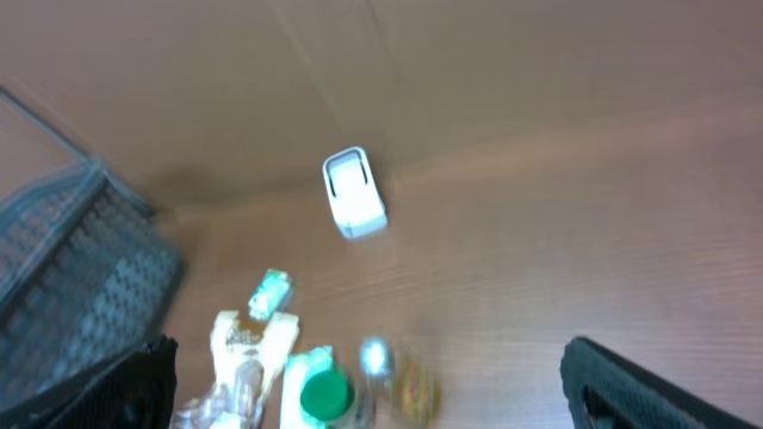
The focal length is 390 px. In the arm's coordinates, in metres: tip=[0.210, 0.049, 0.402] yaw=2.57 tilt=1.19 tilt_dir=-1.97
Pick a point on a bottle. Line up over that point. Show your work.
Bottle: at (401, 380)
Spot straight below the gripper: below the picture
Offset right in the picture ≈ -0.098 m
Offset up in the picture ≈ 0.099 m
Picture right, in the arm's axes = (cos(yaw), sin(yaw)) = (cos(2.57), sin(2.57)) = (-0.841, 0.541)
Picture up, in the arm's axes = (-sin(yaw), cos(yaw)) = (-0.541, -0.841)
Move = offset right × picture right + offset up × picture up = -0.098 × (-0.841, 0.541) + 0.099 × (-0.541, -0.841) = (0.029, -0.136) m
Target = tip + move = (0.210, 0.049) + (0.029, -0.136) = (0.239, -0.087) m
Length of the move = √(0.029² + (-0.136)²) = 0.139 m
Lined up before the move (within 0.02 m)? 0.139 ≥ 0.02, so no
